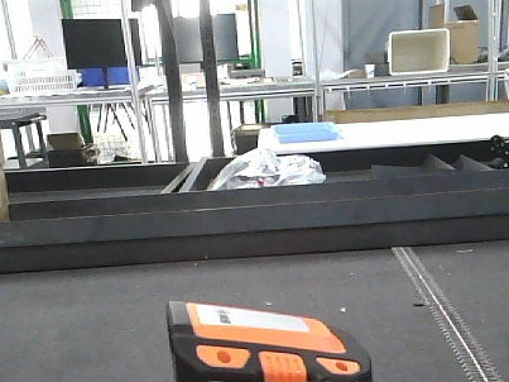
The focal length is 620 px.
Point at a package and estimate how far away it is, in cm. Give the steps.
Pixel: (259, 168)
Opposite edges: (223, 170), (319, 164)
Size in the image = √((319 - 223)² + (170 - 164)²) = 96 px
True size ≈ 25.1 cm
Distance = focal length · true size / size in the image = 620 · 25.1 / 96 = 162.1 cm
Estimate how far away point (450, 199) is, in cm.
89.8
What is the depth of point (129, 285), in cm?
84.7
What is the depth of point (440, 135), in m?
2.084
